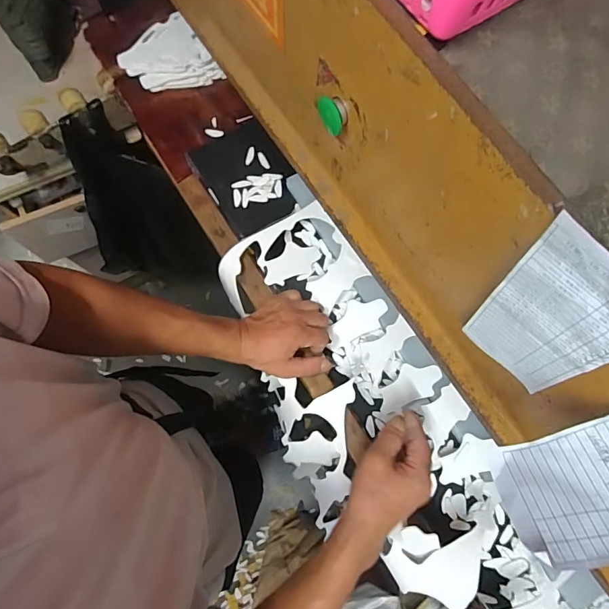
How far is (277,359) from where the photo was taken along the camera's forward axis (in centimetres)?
51.5

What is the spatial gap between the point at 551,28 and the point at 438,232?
177mm

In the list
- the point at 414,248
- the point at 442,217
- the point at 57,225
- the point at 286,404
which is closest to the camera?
the point at 442,217

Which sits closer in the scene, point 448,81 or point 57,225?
point 448,81

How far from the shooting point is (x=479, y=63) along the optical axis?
319mm

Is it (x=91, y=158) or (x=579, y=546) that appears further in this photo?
(x=91, y=158)

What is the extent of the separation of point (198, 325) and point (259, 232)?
0.188 metres

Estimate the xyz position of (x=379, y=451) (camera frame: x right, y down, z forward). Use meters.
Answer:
(0.081, 0.160, 0.431)

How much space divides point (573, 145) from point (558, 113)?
2.7cm

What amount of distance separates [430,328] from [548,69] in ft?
0.946

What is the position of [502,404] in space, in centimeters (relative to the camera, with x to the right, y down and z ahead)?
(23.7, 12.0, 47.5)

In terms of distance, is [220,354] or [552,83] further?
[220,354]

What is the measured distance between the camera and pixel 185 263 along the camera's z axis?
101.0 centimetres

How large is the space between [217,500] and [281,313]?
27.0 cm

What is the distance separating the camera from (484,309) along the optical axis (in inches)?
14.52

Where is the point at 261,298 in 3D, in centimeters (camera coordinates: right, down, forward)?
(-6.3, -0.9, 59.1)

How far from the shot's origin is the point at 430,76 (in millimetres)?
296

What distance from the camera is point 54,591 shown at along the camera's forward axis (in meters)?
0.211

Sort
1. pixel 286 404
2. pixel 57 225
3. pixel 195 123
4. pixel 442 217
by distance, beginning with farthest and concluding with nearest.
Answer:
pixel 57 225 > pixel 195 123 > pixel 286 404 > pixel 442 217

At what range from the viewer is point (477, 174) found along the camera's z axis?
30.2 centimetres

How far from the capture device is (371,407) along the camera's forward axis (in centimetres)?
56.5

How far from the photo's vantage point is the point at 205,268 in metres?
1.031

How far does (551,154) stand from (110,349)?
1.443ft
